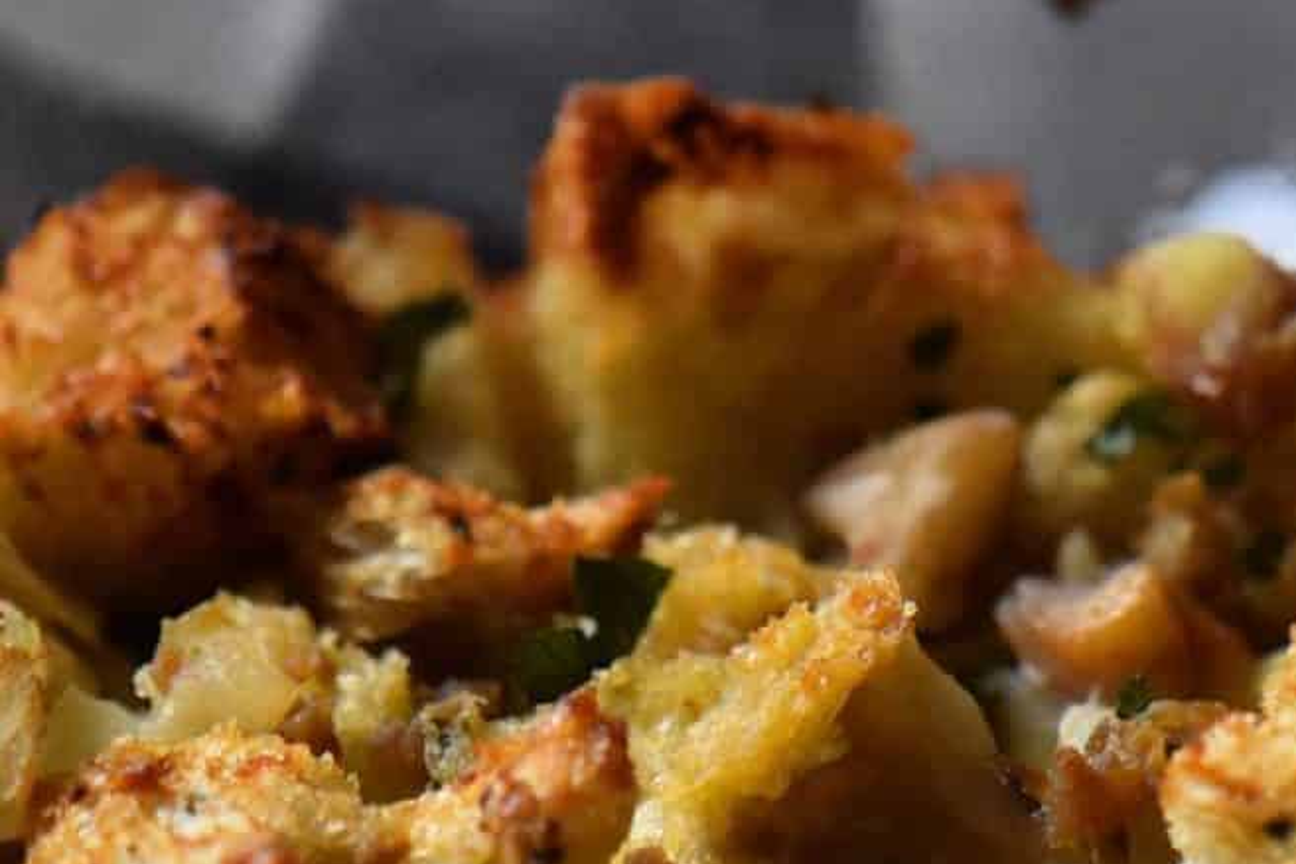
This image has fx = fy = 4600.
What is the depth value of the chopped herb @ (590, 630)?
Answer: The depth is 27.9 centimeters.
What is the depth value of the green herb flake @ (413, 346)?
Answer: The depth is 30.6 centimeters.
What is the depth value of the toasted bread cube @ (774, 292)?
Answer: The depth is 30.4 centimeters.
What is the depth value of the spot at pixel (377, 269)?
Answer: The depth is 31.1 centimeters.
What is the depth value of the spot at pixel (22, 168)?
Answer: The depth is 35.5 centimeters.
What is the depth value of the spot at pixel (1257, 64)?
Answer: The depth is 35.1 centimeters.
